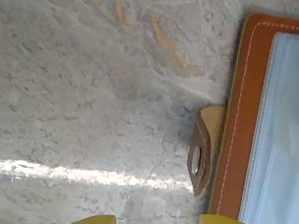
Query: Can you tell how far the spot at (x=198, y=207) is from the camera (meters)?
Result: 0.183
Query: Can you tell how far the spot at (x=149, y=214) is from the camera (meters)?
Result: 0.174
Query: Can you tell how far the card holder at (x=246, y=110) is from the camera (meters)?
Result: 0.168
Query: Can you tell how far the spot at (x=172, y=75) is from the camera (meters)?
Result: 0.156
Query: Can you tell how far the spot at (x=269, y=59) is from the camera (meters)?
Result: 0.164
Query: Can you tell how far the spot at (x=3, y=145) is from the camera (meters)?
Result: 0.140
Query: distance from the card holder at (x=246, y=110) to the spot at (x=155, y=76) (meters)?
Result: 0.044
Query: the depth at the spot at (x=29, y=187) (meters)?
Result: 0.149
